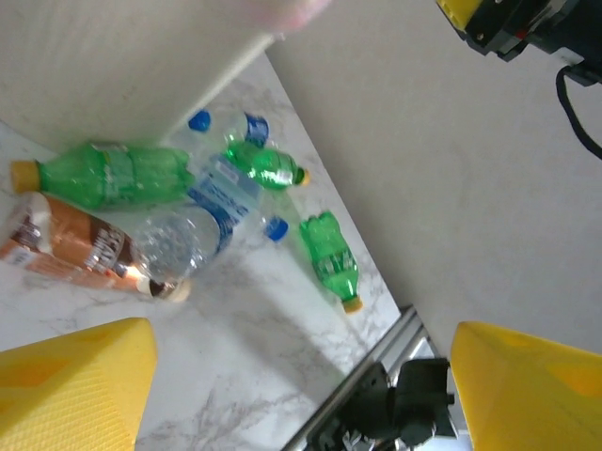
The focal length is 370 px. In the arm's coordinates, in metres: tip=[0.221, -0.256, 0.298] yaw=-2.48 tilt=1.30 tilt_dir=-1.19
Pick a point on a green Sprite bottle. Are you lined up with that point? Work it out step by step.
Green Sprite bottle: pixel (95, 176)
Spot straight below the gripper: (15, 442)
Offset right in the picture ≈ -0.037 m, ignoring height (the point only appears right of the landing spot because of the viewpoint)
Offset up in the picture ≈ 0.202 m
Picture right, in the arm's axes = (cos(yaw), sin(yaw)) = (cos(-2.48), sin(-2.48)) = (-0.789, -0.614)
Picture up, in the arm's axes = (-sin(yaw), cos(yaw)) = (0.614, -0.789)
Move = offset right × picture right + offset up × picture up = -0.037 × (-0.789, -0.614) + 0.202 × (0.614, -0.789) = (0.153, -0.137) m
Target = tip + move = (0.221, -0.256) + (0.153, -0.137) = (0.374, -0.393) m
Length of the move = √(0.153² + (-0.137)²) = 0.205 m
Lined up (within 0.02 m)? 0.205 ≥ 0.02, so no
